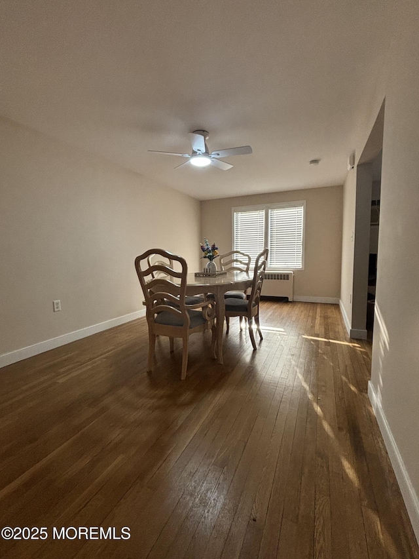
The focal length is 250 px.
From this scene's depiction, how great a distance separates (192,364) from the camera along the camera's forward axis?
8.07 feet

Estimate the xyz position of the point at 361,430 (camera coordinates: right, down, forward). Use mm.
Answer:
(900, 894, 1499)

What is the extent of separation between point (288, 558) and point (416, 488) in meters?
0.55

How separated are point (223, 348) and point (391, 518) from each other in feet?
6.33

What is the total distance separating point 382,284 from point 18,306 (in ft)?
10.5

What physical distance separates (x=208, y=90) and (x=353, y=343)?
2.91 meters

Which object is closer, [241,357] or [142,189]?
[241,357]

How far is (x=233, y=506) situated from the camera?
1061 mm

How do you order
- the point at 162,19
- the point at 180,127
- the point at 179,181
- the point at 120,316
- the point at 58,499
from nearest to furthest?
the point at 58,499 < the point at 162,19 < the point at 180,127 < the point at 120,316 < the point at 179,181

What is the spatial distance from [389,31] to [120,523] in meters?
2.80

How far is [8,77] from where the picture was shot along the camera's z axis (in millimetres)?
1840

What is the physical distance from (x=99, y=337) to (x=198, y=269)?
3.29 m

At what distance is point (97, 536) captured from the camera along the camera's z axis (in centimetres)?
96

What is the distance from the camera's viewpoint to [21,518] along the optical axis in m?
1.02

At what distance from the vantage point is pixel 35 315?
272 cm

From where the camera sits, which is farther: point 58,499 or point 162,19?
point 162,19

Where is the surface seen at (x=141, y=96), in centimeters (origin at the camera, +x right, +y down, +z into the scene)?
(-55, -149, 206)

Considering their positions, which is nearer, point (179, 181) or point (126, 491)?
point (126, 491)

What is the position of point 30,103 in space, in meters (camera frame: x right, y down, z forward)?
(-1.53, -1.50, 2.17)

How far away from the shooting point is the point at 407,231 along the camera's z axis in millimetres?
1182

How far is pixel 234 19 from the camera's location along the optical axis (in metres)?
1.39

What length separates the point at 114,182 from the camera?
144 inches

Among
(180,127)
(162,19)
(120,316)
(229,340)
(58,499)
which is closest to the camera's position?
(58,499)
